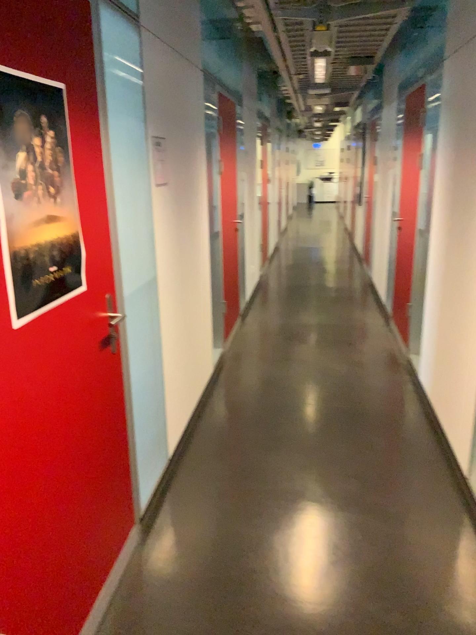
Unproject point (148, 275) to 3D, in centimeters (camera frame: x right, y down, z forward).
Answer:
(-40, -16, 238)

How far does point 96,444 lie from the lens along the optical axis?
1.89 metres

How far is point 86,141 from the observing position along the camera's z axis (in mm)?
1690

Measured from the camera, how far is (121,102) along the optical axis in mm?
2000

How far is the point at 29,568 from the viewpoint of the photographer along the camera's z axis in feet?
4.79

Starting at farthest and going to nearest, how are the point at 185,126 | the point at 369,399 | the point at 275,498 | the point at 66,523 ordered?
the point at 369,399, the point at 185,126, the point at 275,498, the point at 66,523

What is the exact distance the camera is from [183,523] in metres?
2.40

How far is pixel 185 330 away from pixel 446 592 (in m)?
1.96

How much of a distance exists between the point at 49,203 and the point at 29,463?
0.70 m

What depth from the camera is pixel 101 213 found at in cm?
189

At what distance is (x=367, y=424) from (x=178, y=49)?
2.47m

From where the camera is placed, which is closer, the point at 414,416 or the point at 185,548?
the point at 185,548

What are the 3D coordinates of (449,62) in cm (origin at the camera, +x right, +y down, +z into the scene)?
(108, -126, 268)

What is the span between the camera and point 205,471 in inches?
111

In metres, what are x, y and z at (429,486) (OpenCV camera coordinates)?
(0.96, 0.88, 2.64)

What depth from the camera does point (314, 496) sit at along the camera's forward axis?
2588 mm

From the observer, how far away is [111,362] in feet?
6.57

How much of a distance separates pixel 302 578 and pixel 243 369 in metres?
2.21

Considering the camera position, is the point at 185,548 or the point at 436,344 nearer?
the point at 185,548

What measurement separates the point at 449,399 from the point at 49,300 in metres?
2.26

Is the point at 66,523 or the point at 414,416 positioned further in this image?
the point at 414,416

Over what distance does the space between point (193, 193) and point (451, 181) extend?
146cm

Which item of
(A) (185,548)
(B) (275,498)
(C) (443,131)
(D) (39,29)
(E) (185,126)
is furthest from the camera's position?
(E) (185,126)
